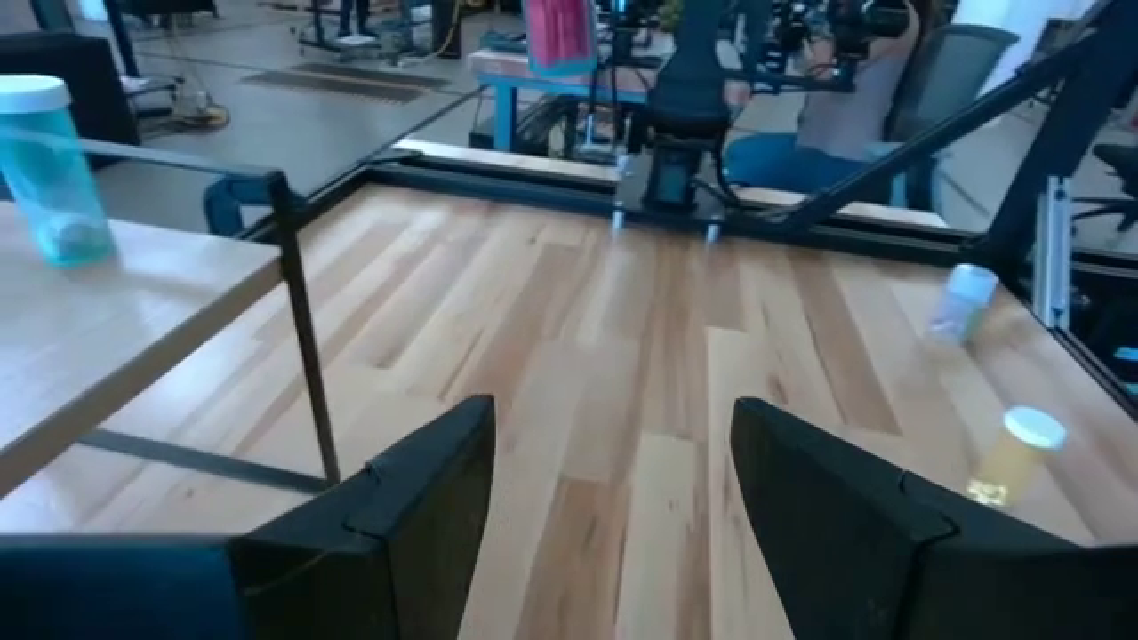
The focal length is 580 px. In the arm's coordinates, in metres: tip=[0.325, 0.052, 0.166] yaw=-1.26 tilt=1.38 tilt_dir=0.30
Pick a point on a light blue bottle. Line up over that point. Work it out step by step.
Light blue bottle: pixel (45, 168)
Going straight down, the gripper lands: below the image
Error right in the image ~ -0.195 m
Error up in the image ~ 0.114 m
Image right, in the arm's axes = (cos(yaw), sin(yaw)) = (cos(-1.26), sin(-1.26)) = (0.306, -0.952)
Image up, in the arm's axes = (-sin(yaw), cos(yaw)) = (0.952, 0.306)
Move = error right * image right + error up * image up = -0.195 * (0.306, -0.952) + 0.114 * (0.952, 0.306) = (0.049, 0.221) m
Target = tip + move = (0.325, 0.052) + (0.049, 0.221) = (0.374, 0.273) m
Length of the move = sqrt(0.049**2 + 0.221**2) = 0.226 m
Already lined up (within 0.02 m)? 0.226 >= 0.02, so no
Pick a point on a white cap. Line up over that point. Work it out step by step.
White cap: pixel (1028, 424)
Going straight down, the gripper lands: below the image
Error right in the image ~ 0.252 m
Error up in the image ~ 0.160 m
Image right, in the arm's axes = (cos(yaw), sin(yaw)) = (cos(-1.26), sin(-1.26)) = (0.306, -0.952)
Image up, in the arm's axes = (-sin(yaw), cos(yaw)) = (0.952, 0.306)
Move = error right * image right + error up * image up = 0.252 * (0.306, -0.952) + 0.160 * (0.952, 0.306) = (0.229, -0.191) m
Target = tip + move = (0.325, 0.052) + (0.229, -0.191) = (0.554, -0.139) m
Length of the move = sqrt(0.229**2 + (-0.191)**2) = 0.298 m
Already lined up (within 0.02 m)? 0.298 >= 0.02, so no
